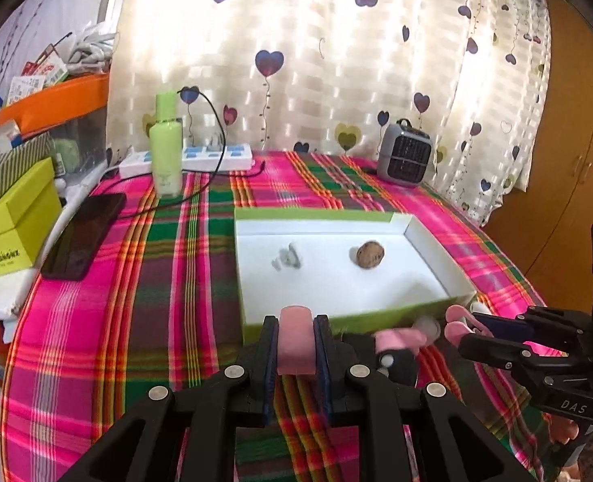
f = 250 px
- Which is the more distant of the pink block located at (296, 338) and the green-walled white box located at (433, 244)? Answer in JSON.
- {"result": "green-walled white box"}
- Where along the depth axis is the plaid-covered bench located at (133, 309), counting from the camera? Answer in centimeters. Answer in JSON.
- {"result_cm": 18.0}
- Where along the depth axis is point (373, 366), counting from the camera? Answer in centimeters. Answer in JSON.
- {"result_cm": 15.6}
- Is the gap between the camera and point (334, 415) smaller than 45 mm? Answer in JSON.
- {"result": false}
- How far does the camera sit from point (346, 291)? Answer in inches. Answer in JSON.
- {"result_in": 9.4}
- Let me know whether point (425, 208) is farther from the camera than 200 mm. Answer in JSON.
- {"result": true}
